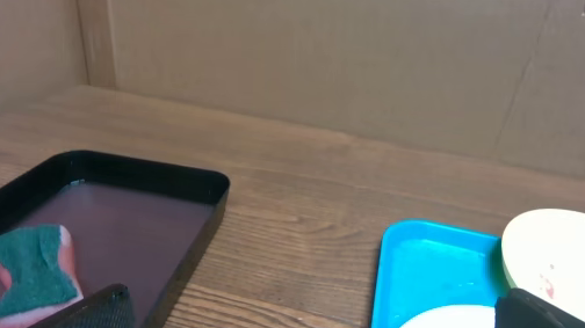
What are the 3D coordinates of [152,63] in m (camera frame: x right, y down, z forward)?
(-0.240, -0.174, 0.670)

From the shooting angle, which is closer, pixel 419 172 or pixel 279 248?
pixel 279 248

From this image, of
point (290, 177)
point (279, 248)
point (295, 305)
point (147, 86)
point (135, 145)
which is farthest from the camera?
point (147, 86)

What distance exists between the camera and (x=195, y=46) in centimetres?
63.5

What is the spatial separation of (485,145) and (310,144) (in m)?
0.276

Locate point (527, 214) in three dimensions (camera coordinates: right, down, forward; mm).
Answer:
(244, 53, 373)

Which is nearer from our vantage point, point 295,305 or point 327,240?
point 295,305

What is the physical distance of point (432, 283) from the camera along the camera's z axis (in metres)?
0.330

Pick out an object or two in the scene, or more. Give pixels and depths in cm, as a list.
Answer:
- sponge [31,269]: 27.8 cm
- dark tray [178,211]: 39.4 cm

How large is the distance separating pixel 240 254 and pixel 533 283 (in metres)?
0.263

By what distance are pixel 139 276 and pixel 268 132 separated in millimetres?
327

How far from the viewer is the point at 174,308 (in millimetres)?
292

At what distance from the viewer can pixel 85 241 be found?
347mm

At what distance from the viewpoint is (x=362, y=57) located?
56.9 centimetres

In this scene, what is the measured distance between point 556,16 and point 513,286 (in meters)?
0.387

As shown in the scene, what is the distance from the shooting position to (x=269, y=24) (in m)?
0.586

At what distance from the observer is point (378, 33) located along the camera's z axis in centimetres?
54.8

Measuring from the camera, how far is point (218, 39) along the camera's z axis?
619mm
